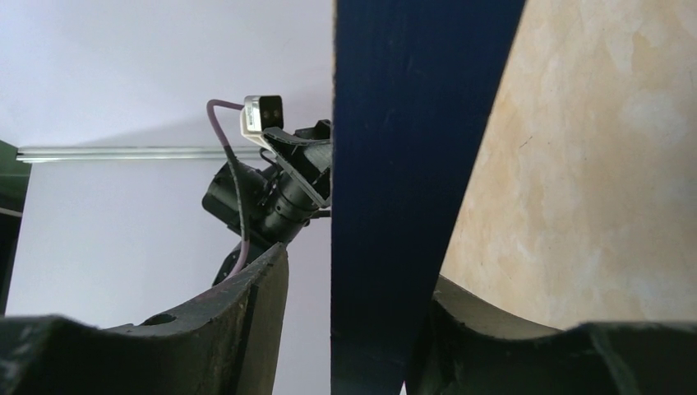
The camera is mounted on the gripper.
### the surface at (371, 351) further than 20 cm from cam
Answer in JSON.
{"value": false}

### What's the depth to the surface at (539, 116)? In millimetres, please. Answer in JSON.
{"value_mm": 175}

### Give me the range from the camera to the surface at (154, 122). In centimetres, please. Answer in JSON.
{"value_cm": 83.3}

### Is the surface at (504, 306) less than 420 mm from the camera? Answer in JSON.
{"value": true}

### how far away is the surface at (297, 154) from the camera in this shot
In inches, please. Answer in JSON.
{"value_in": 14.1}

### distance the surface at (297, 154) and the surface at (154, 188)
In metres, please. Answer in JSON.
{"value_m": 0.773}

